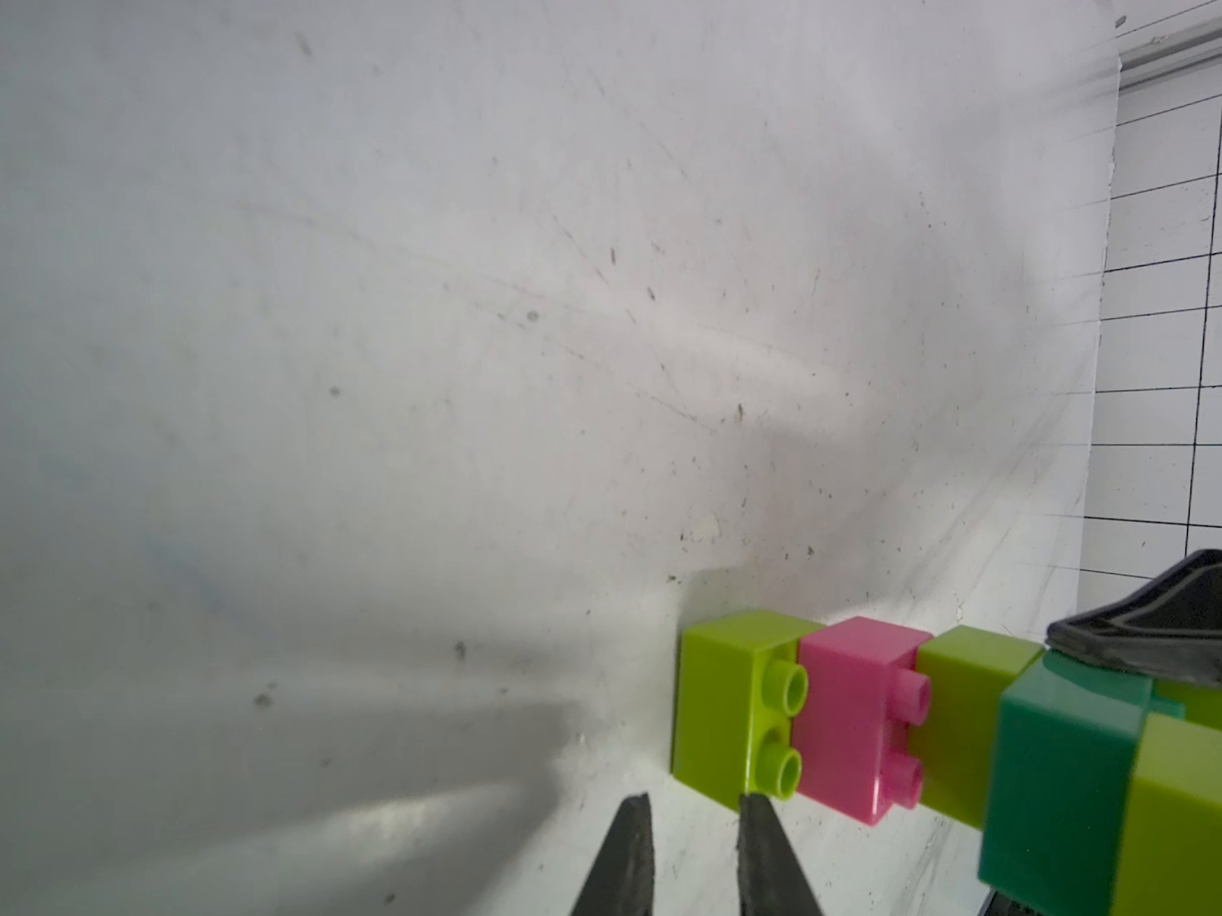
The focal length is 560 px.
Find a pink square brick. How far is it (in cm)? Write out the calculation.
Position in the image: (860, 657)
Edges: (797, 715), (914, 725)
Span in pixels = sqrt((914 - 797)^2 + (725 - 715)^2) = 117 px
Real span: about 2.3 cm
Depth = focal length * real span / span in pixels = 560 * 2.3 / 117 = 11.0 cm
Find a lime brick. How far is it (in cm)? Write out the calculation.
Position in the image: (743, 678)
Edges: (677, 699), (793, 716)
Span in pixels = sqrt((793 - 677)^2 + (716 - 699)^2) = 117 px
Real span: about 2.4 cm
Depth = focal length * real span / span in pixels = 560 * 2.4 / 117 = 11.5 cm
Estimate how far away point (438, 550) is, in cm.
7.8
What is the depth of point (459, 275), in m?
0.077
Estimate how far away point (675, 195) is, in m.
0.108
